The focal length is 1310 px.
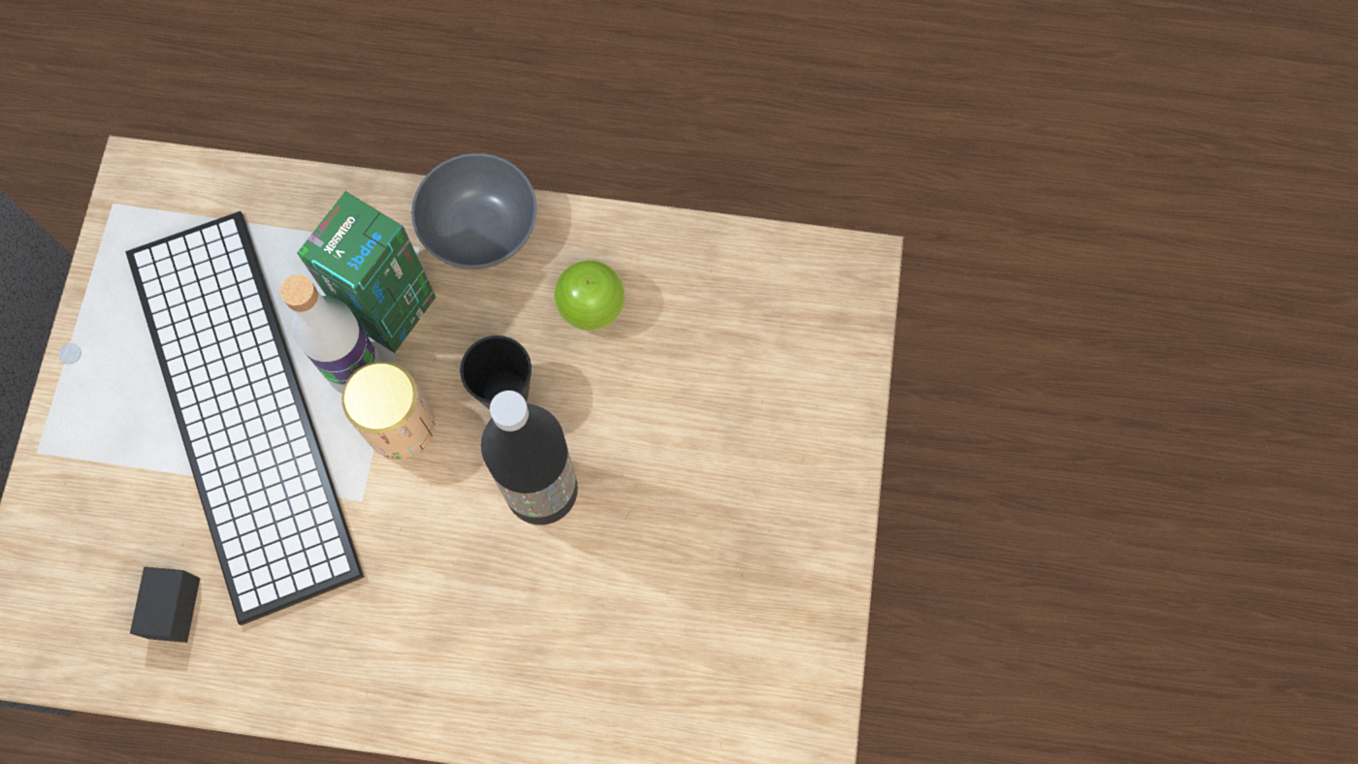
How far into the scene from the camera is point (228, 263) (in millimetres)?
1418

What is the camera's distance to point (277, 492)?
134.4 cm

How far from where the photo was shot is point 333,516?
4.395ft

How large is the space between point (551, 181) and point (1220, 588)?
53.67 inches

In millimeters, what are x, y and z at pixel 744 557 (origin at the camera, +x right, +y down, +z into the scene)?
(67, 180, 1345)

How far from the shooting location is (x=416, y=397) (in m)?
1.28

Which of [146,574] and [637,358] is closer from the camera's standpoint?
[146,574]

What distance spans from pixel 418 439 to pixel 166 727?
1.08 meters

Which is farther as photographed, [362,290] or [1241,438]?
[1241,438]

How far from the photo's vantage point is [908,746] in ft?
6.95

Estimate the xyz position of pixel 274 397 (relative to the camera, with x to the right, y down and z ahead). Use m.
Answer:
(-0.424, 0.016, 1.377)

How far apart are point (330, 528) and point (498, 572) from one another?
0.18m

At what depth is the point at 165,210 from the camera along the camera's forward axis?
1455 mm

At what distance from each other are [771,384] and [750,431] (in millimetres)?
58

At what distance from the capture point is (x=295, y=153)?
242.2 centimetres

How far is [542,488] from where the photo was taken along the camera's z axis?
1206 mm

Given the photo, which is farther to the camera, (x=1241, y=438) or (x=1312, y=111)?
(x=1312, y=111)
